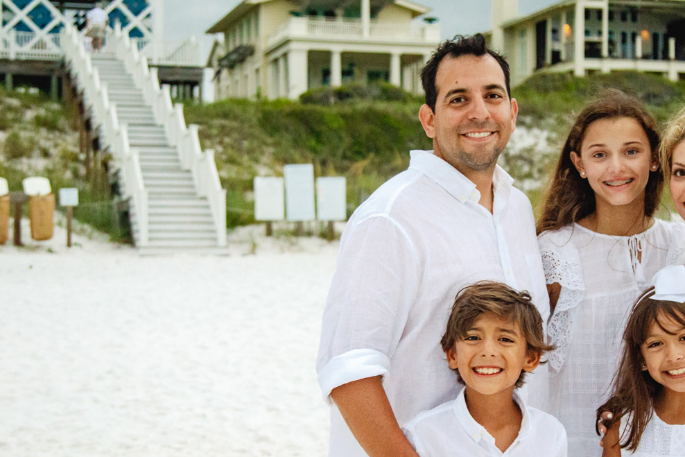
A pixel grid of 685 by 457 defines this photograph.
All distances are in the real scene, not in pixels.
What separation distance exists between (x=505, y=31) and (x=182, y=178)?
23942 millimetres

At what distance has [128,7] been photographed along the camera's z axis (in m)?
29.9

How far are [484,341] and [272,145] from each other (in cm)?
2236

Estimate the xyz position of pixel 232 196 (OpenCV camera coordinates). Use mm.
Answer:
(-2373, -688, 20454)

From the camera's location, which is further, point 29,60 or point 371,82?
point 371,82

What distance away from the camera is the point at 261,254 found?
55.6 ft

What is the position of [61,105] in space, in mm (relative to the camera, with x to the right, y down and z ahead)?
(-7540, -3298, 25872)

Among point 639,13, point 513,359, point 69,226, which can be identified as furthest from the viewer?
point 639,13

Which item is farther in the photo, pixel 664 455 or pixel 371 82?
pixel 371 82

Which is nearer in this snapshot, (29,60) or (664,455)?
(664,455)

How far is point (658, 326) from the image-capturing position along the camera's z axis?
2.34 metres

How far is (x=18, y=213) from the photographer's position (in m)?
16.4

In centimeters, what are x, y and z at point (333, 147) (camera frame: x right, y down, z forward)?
(-21, -214, 2459)

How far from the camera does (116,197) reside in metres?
19.0

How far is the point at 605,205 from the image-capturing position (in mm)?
2813

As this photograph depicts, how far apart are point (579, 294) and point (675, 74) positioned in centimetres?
3359

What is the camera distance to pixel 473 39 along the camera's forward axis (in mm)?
2569

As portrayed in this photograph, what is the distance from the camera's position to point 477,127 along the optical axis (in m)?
2.47

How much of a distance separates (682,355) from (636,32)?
3688 centimetres

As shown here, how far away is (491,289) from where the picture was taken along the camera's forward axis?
2279mm

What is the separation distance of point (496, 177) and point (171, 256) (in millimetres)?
14335

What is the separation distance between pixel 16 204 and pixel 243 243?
399 centimetres

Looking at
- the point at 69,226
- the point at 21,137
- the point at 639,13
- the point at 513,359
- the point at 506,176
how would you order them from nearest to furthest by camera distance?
the point at 513,359, the point at 506,176, the point at 69,226, the point at 21,137, the point at 639,13
